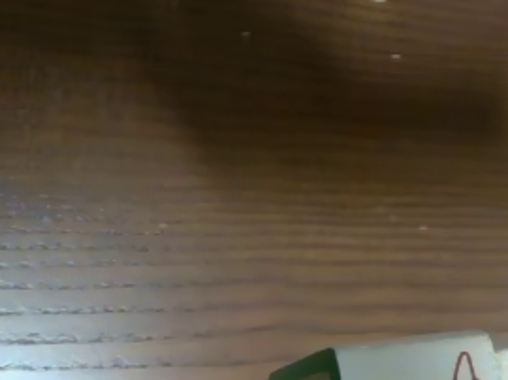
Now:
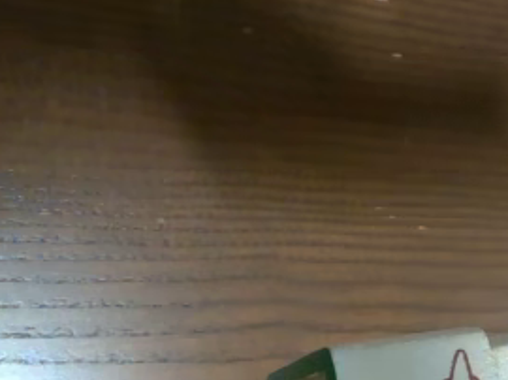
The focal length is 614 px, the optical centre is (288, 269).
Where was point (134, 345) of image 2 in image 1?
[137, 349]
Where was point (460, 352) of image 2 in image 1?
[463, 355]
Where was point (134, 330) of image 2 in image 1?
[137, 335]
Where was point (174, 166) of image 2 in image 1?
[174, 171]
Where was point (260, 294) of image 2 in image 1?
[262, 297]
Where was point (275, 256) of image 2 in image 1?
[277, 259]
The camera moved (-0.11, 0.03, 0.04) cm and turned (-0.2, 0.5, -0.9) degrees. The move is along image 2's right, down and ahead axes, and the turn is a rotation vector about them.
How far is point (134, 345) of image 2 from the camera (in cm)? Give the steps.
In image 1: (137, 349)
Lens distortion: small
With the camera's turn undone = (137, 349) rotated by (0.2, -0.5, 0.9) degrees = (130, 345)
Shift in x = 130 - 134 = -4 px, too small to triangulate
Depth ≈ 17.9 cm
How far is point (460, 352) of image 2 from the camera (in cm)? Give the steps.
In image 1: (463, 355)
Lens distortion: small
With the camera's turn undone = (463, 355) rotated by (0.2, -0.5, 0.9) degrees = (456, 355)
Shift in x = 456 - 460 = -4 px, too small to triangulate
Depth ≈ 9.8 cm
